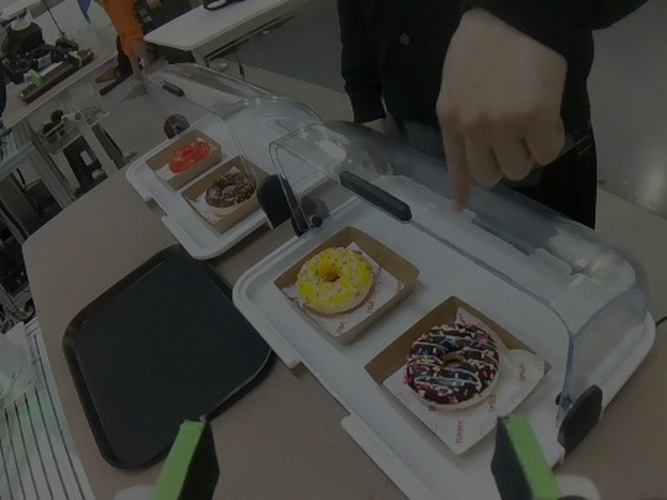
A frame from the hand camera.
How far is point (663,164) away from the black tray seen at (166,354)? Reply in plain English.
Close to 164.6 centimeters.
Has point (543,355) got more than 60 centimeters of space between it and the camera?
no
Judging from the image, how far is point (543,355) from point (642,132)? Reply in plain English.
I'd say 162.5 centimeters.
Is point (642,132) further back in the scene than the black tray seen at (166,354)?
yes
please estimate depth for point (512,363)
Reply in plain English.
Depth: 46.3 centimeters.
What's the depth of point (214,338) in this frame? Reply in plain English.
64.7 centimeters.
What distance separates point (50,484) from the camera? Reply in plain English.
Depth: 64.4 centimeters.
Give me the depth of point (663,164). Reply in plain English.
Approximately 154.1 centimeters.
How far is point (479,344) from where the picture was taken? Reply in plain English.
Its depth is about 46.9 centimeters.
